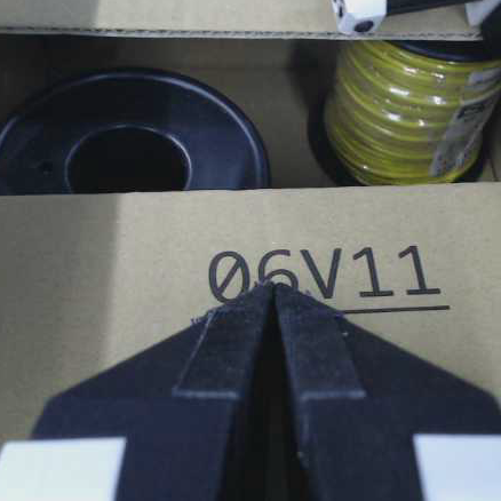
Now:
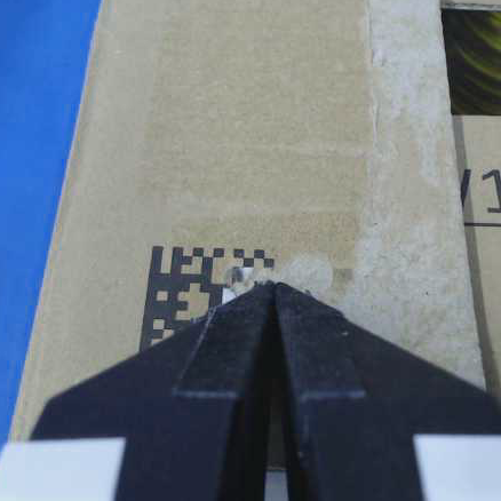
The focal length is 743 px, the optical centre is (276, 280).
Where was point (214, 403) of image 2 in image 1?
on the gripper
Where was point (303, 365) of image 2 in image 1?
on the gripper
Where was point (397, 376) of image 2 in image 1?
on the gripper
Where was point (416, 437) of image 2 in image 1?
on the gripper
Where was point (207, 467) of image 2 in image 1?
on the gripper
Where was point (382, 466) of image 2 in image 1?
on the gripper
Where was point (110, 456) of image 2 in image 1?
on the gripper
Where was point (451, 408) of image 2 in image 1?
on the gripper
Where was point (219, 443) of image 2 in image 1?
on the gripper
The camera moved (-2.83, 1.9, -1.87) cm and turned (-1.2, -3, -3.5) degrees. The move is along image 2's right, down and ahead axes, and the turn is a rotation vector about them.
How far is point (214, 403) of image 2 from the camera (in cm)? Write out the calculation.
Same point in image 1: it moves with the camera, so can't triangulate
Depth ≈ 9.6 cm
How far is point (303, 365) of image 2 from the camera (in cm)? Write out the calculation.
Same point in image 1: it moves with the camera, so can't triangulate
Depth ≈ 10.6 cm
